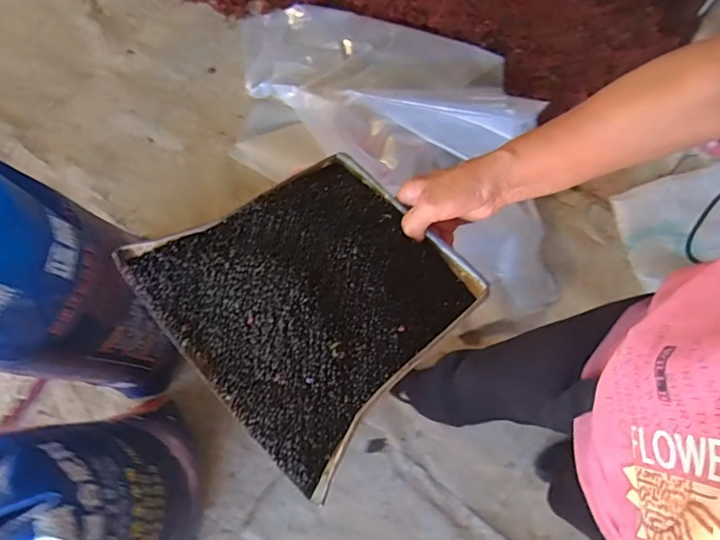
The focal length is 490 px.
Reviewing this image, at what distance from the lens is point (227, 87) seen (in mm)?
1509

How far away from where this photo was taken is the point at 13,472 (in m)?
0.695

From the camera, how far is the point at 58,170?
1.461m

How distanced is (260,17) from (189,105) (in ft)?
1.205

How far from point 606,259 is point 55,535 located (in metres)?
1.309

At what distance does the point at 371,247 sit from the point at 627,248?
1116 millimetres

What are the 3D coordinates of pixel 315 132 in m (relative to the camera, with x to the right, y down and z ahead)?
(-0.120, -0.370, 1.333)

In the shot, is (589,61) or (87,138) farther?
(87,138)

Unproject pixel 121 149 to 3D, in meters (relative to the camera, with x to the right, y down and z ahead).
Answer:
(-0.710, -0.357, 1.472)

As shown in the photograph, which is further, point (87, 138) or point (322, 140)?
point (87, 138)

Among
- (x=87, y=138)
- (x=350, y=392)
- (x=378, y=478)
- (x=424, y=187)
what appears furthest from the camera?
(x=87, y=138)

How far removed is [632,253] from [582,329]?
80.5 cm

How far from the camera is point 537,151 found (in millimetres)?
412

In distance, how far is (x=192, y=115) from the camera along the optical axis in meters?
1.500

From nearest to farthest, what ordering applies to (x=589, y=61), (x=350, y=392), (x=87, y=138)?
1. (x=350, y=392)
2. (x=589, y=61)
3. (x=87, y=138)

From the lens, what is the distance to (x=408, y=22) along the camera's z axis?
57.72 inches

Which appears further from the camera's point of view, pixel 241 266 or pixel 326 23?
pixel 326 23

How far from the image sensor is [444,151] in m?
1.321

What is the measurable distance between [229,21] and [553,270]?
4.071 feet

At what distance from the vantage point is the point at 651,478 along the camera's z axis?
320 millimetres

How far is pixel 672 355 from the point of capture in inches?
11.66

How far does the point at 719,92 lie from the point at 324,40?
1.315 m

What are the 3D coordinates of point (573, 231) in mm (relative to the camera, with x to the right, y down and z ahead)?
(564, -101, 1309)
